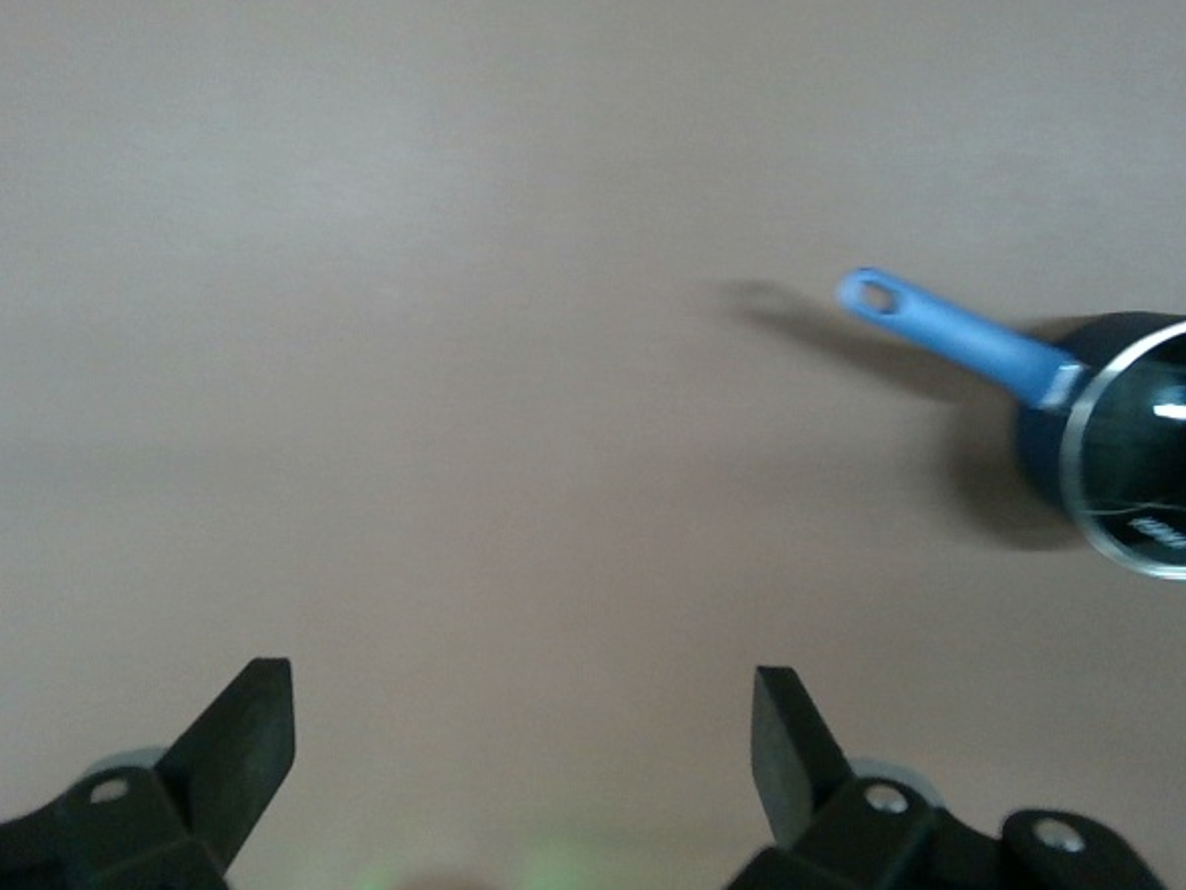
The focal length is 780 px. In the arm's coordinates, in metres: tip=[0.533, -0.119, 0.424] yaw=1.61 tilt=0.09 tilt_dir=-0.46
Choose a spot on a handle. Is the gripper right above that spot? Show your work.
Handle: pixel (1021, 364)
Going straight down, the gripper lands at: (584, 401)
Error right in the picture ≈ 0.273 m
Error up in the picture ≈ 0.032 m
Picture right, in the arm's axes = (cos(yaw), sin(yaw)) = (cos(1.61), sin(1.61)) = (-0.039, 0.999)
Picture up, in the arm's axes = (-sin(yaw), cos(yaw)) = (-0.999, -0.039)
Move = error right · picture right + error up · picture up = 0.273 · (-0.039, 0.999) + 0.032 · (-0.999, -0.039) = (-0.043, 0.271) m
New position = tip + move = (0.533, -0.119) + (-0.043, 0.271) = (0.490, 0.152) m
Length of the move = √((-0.043)² + 0.271²) = 0.274 m
Lined up (within 0.02 m)? 0.274 ≥ 0.02, so no
